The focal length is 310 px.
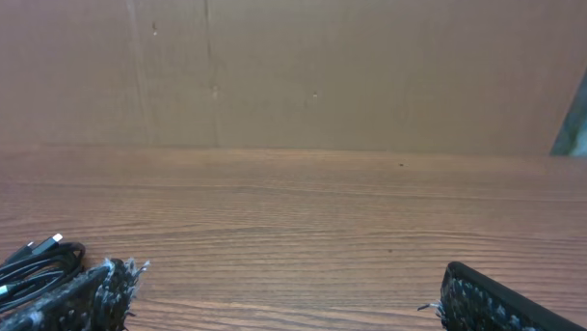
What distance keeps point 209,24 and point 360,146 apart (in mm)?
364

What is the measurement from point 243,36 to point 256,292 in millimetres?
433

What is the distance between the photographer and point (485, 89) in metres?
0.575

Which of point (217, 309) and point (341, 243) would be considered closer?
point (217, 309)

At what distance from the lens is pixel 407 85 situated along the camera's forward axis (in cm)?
57.8

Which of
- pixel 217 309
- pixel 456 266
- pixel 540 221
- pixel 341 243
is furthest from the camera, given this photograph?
pixel 540 221

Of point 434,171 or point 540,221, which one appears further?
point 434,171

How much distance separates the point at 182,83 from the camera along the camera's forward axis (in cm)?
59.3

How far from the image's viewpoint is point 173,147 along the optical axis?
0.644 metres

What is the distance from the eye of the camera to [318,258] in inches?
14.19

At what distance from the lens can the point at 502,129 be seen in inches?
23.92

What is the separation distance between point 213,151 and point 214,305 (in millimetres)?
367

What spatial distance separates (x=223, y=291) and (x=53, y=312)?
0.894 feet

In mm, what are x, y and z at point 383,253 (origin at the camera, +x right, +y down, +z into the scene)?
(105, 103, 368)

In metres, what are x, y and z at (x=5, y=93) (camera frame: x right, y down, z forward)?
(-0.577, -0.145, 0.614)

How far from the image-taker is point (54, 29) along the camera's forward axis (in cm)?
55.8

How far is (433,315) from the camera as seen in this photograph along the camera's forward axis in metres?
0.294

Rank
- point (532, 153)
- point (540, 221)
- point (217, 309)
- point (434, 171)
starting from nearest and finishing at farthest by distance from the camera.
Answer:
point (217, 309)
point (540, 221)
point (434, 171)
point (532, 153)

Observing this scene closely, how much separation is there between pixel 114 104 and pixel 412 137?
1.957 feet

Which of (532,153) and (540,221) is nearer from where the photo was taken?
(540,221)

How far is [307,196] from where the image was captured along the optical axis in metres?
0.478

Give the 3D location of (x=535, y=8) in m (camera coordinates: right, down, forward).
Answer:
(0.400, -0.260, 0.512)

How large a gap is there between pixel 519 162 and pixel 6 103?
101.8cm
